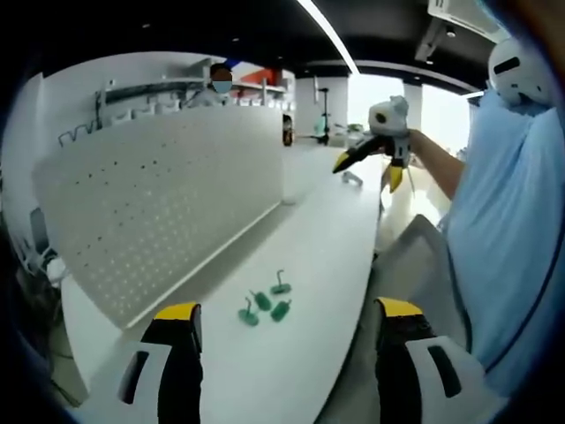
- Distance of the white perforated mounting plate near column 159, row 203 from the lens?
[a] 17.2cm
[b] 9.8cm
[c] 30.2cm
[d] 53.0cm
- c
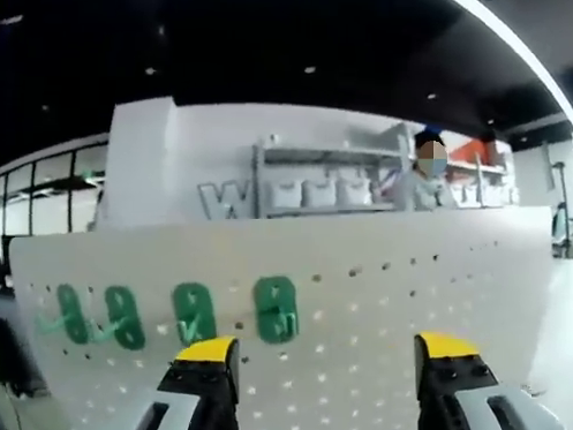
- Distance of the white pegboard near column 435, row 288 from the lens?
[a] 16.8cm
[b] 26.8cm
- a
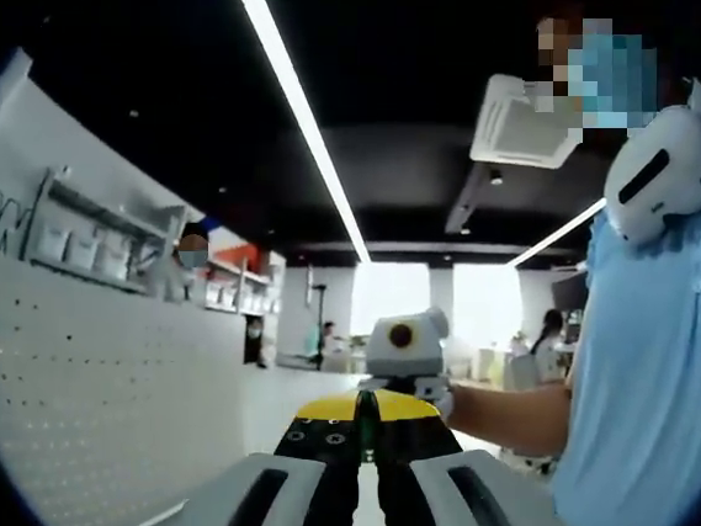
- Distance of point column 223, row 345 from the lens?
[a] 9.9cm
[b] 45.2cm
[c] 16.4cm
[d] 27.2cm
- b
